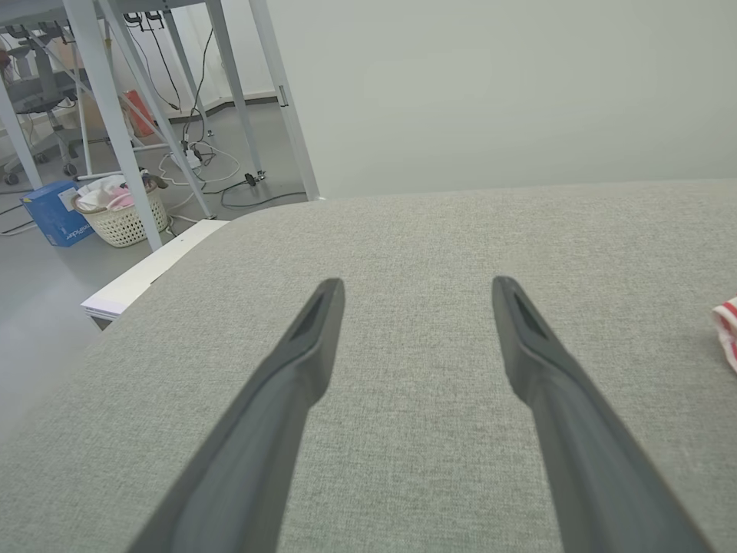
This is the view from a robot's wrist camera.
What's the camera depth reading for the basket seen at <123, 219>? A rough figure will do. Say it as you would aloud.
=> One hundred thirty centimetres
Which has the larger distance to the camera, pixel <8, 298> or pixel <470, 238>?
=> Pixel <8, 298>
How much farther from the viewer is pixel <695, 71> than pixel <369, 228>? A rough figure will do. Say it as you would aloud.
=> Seven centimetres
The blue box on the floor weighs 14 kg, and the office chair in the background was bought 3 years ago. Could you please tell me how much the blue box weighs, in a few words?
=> 14 kg
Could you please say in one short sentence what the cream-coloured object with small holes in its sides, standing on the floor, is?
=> It is a basket with some cloth items in it.
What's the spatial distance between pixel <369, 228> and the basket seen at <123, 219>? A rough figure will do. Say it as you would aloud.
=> One hundred twenty-four centimetres
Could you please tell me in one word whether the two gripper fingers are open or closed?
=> Open
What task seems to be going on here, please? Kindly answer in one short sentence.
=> A gripper is held open over a fabric-covered surface, perhaps about to handle the striped cloth at the right edge.
